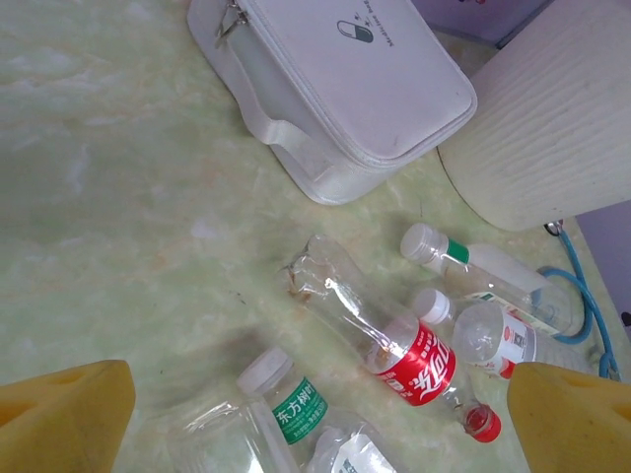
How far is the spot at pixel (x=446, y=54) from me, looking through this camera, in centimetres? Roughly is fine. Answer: 43 centimetres
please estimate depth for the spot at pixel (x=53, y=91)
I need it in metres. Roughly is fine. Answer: 0.29 metres
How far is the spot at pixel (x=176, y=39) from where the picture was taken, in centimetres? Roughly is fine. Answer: 37 centimetres
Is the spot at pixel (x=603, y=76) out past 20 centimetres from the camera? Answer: yep
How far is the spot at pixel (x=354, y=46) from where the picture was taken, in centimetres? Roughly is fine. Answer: 35 centimetres
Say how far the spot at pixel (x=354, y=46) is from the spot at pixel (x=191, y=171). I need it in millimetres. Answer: 185 millimetres
